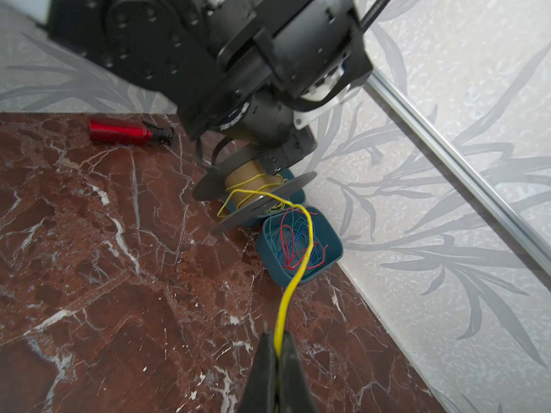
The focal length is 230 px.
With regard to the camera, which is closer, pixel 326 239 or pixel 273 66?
pixel 273 66

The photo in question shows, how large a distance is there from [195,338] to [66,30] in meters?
0.417

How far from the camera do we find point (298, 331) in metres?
0.515

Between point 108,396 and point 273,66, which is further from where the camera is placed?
point 108,396

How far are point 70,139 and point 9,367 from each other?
38.5 cm

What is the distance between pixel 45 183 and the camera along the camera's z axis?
0.410m

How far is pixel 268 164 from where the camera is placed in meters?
0.277

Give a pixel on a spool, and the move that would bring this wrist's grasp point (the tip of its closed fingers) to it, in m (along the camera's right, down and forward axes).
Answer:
(248, 179), offset (-0.038, -0.088, 0.250)

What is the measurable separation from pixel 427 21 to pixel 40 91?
833 mm

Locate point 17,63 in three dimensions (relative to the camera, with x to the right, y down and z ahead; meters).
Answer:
(-0.502, -0.261, 0.451)

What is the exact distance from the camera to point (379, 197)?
24.87 inches

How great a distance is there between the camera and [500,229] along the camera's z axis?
0.495 meters

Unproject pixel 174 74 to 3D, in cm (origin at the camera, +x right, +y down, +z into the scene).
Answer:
(-5.7, -6.9, 13.1)

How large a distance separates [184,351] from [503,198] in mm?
665

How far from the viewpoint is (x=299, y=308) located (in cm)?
54.8

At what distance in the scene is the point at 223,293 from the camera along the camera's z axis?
0.471m

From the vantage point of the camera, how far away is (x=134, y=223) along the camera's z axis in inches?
17.86

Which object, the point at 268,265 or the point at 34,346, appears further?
the point at 268,265

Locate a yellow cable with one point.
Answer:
(310, 237)
